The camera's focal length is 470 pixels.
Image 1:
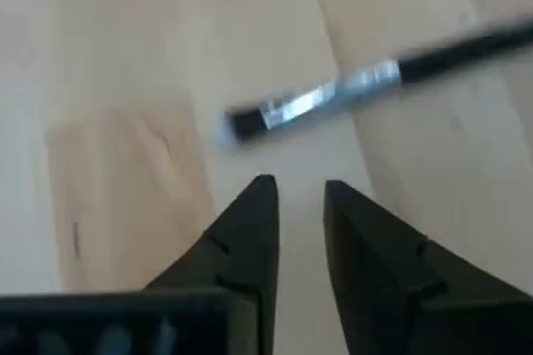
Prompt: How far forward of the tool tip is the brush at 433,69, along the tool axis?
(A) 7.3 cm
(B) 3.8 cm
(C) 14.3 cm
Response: (B) 3.8 cm

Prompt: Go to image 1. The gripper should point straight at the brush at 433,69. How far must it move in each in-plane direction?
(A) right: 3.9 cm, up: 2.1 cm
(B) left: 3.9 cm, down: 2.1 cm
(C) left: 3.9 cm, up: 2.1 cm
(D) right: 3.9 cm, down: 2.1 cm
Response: (A) right: 3.9 cm, up: 2.1 cm

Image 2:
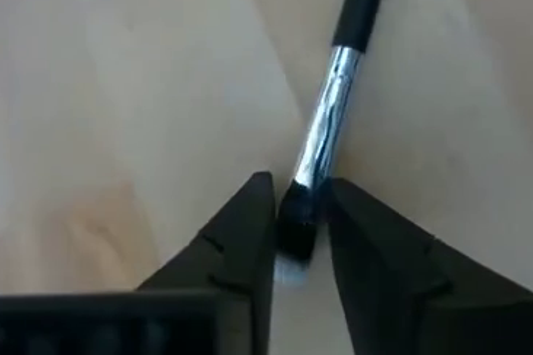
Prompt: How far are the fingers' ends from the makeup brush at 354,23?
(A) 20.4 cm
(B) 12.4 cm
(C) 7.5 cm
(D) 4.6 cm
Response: (D) 4.6 cm

